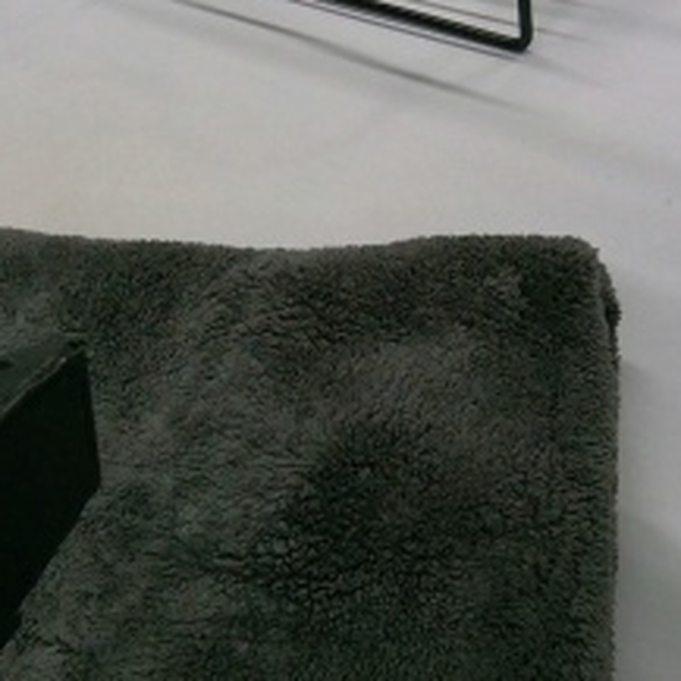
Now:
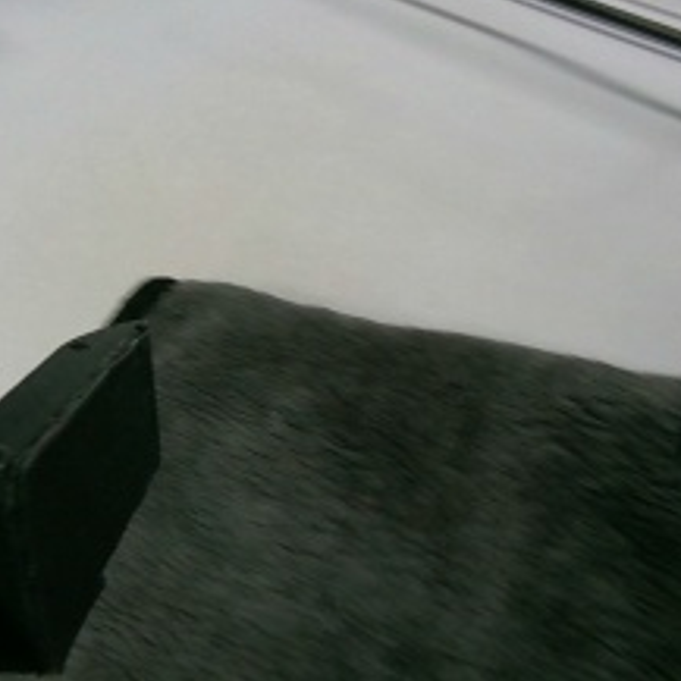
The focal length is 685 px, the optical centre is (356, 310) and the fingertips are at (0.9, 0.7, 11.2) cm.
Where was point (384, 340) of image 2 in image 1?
[111, 249]
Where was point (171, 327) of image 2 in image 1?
out of view
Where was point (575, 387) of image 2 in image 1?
[247, 265]
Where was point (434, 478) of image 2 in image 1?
[134, 344]
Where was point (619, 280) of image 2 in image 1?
[338, 202]
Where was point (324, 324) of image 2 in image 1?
[68, 244]
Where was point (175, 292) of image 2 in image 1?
out of view
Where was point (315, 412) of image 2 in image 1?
[49, 307]
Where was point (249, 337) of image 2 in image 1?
[6, 259]
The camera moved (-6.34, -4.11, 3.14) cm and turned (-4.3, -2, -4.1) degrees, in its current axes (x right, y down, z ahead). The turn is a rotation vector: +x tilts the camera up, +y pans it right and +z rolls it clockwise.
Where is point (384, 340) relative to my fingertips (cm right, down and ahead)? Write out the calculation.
In image 1: (111, 249)
Lens distortion: small
Corrected for the turn = (111, 249) rotated by (4.3, 2, 4.1) degrees = (142, 181)
Parallax in x = 142 − 384 = -242 px
Pixels from centre = 142 − 356 = -214 px
Depth = (focal length × move right − pixels from centre × move ahead) ÷ parallax = (685 × (-6.34) − (-214) × 3.14) ÷ (-242) = (-4342.9 − (-671.96)) ÷ (-242) = -3670.94 ÷ (-242) = 15.2 cm
Right of the camera = (x − centre x) × depth ÷ focal length = (384 − 356) × 15.2 ÷ 685 = 0.6 cm
Down from the camera = (y − centre y) × depth ÷ focal length = (340 − 310) × 15.2 ÷ 685 = 0.7 cm
Offset = (right, down, depth) − fingertips = (0.6, 0.7, 15.2) − (0.9, 0.7, 11.2) = (-0.3, 0.0, 4.0) cm
Would the fingertips close on that exact spot? no
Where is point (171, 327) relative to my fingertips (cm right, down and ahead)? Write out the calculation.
In image 1: out of view, so can't triangulate
Estimated depth ≈ 16.4 cm
Right of the camera = (x − centre x) × depth ÷ focal length = (171 − 356) × 16.4 ÷ 685 = -4.4 cm
Down from the camera = (y − centre y) × depth ÷ focal length = (327 − 310) × 16.4 ÷ 685 = 0.4 cm
Offset = (right, down, depth) − fingertips = (-4.4, 0.4, 16.4) − (0.9, 0.7, 11.2) = (-5.3, -0.3, 5.2) cm
Would the fingertips close on that exact spot? no
